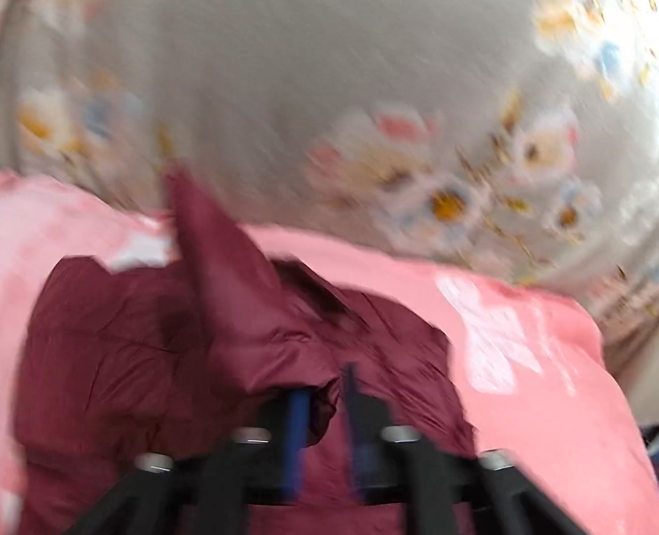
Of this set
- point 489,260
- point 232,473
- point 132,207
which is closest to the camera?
point 232,473

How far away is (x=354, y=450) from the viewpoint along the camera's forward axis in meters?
0.073

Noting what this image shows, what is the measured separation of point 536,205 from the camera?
52.6 cm

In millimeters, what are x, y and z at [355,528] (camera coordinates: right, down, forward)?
(25, 234, 216)

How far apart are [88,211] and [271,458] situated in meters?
0.548

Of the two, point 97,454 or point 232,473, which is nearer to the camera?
point 232,473

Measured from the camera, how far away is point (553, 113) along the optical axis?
0.385 metres

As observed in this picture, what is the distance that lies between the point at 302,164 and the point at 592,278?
0.768 meters

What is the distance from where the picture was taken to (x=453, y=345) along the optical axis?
0.481m

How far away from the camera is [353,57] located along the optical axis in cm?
33.3

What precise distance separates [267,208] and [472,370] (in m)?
0.423

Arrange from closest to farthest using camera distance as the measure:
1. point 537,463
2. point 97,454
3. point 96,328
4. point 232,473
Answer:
1. point 232,473
2. point 97,454
3. point 96,328
4. point 537,463

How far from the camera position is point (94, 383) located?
0.777 feet

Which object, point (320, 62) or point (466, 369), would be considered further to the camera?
point (466, 369)

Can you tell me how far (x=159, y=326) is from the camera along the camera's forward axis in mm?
324

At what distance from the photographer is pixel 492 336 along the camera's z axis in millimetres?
537

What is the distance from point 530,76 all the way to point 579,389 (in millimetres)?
618

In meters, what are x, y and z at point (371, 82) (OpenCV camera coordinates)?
(0.054, -0.240, 0.357)

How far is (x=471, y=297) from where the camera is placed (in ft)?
2.011

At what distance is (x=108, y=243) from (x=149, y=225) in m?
0.091

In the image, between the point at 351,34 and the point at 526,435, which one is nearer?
the point at 351,34

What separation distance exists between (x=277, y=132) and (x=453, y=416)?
0.435m

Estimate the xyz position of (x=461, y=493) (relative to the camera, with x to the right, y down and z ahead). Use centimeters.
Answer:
(3.4, 5.5, 6.0)
